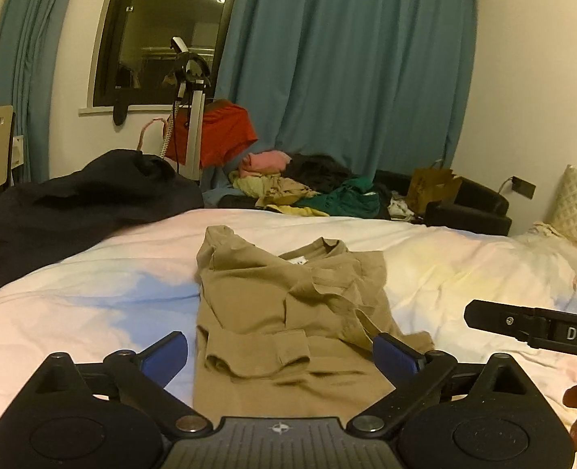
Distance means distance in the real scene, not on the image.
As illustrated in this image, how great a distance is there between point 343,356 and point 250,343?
0.099 meters

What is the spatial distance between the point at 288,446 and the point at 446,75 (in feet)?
7.118

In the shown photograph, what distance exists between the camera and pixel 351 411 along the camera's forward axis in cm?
23.1

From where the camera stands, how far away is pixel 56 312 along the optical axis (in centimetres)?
27.0

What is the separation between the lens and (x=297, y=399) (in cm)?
23.9

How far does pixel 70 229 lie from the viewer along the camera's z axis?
37.2 centimetres

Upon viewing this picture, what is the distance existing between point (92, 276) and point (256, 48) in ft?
4.518

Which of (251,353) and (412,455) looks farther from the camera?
(251,353)

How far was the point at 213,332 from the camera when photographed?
29.4 centimetres

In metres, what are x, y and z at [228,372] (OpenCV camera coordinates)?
(-0.056, 0.129, 0.256)

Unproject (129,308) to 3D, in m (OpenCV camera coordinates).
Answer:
(-0.189, 0.085, 0.310)

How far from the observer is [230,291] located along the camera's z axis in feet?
1.163

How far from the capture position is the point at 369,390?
0.255m

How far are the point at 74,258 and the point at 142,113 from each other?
4.611 feet

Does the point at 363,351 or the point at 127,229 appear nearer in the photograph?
the point at 363,351

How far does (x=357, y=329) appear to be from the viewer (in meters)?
0.320

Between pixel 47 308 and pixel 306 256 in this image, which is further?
pixel 306 256

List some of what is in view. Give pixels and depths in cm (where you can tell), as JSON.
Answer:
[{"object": "dark garment", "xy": [75, 207], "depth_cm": 39.3}, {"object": "red shirt", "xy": [222, 134]}, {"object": "tan shirt", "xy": [290, 305], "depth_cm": 34.8}]
